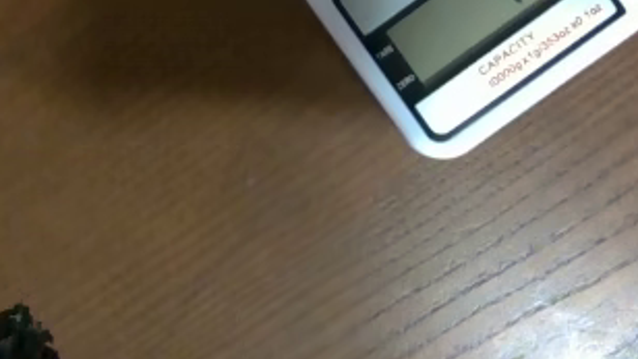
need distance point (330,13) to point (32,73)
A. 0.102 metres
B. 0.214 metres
A
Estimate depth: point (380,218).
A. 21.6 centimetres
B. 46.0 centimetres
A
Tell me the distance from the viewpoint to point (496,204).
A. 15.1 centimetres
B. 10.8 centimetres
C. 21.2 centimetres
C
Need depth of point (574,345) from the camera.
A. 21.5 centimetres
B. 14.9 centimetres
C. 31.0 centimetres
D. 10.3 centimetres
A
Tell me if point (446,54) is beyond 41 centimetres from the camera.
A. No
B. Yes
A
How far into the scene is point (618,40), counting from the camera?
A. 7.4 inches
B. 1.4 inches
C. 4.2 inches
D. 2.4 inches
A
